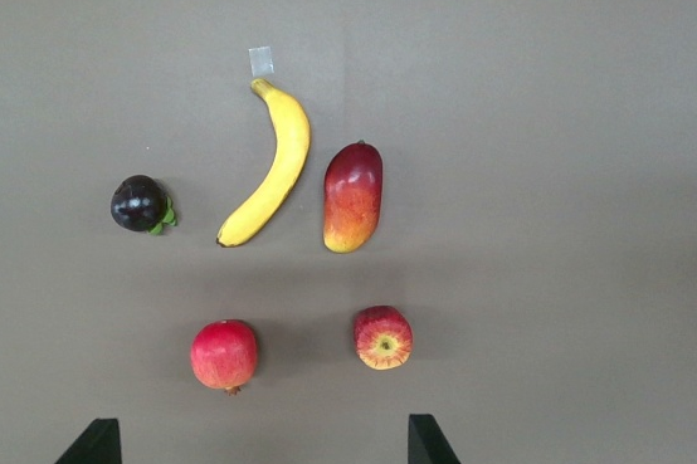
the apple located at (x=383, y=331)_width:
63 millimetres
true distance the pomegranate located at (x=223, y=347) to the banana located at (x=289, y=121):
258 millimetres
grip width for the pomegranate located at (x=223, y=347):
72 millimetres
